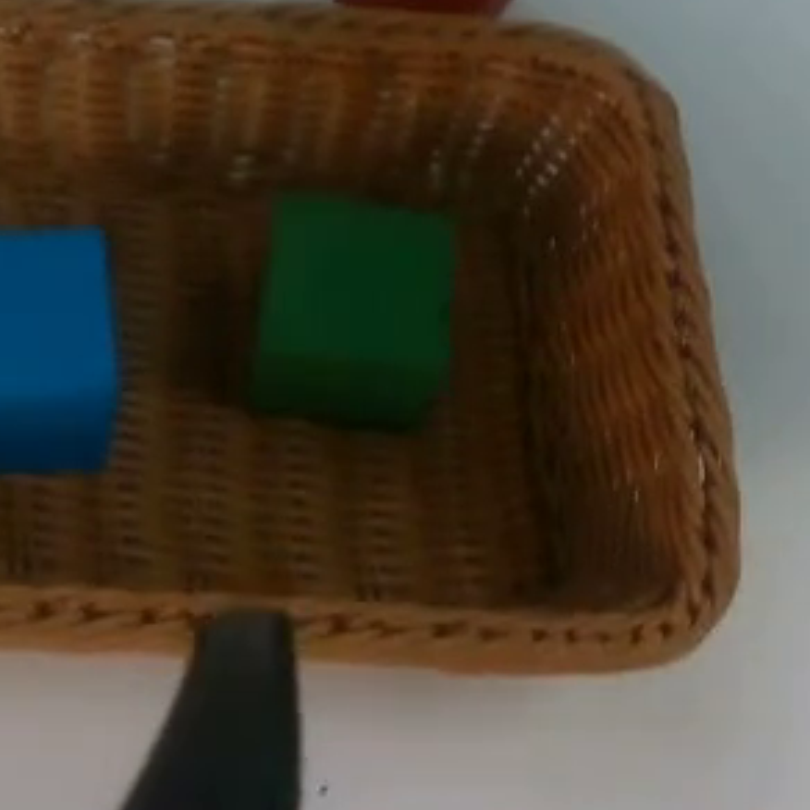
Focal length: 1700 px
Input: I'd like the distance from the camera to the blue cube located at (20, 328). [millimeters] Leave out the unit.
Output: 437
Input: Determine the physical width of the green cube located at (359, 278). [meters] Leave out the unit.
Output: 0.050
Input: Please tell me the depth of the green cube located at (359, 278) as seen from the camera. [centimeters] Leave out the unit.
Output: 45.5
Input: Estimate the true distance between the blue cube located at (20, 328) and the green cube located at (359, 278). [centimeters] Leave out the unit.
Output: 9.2
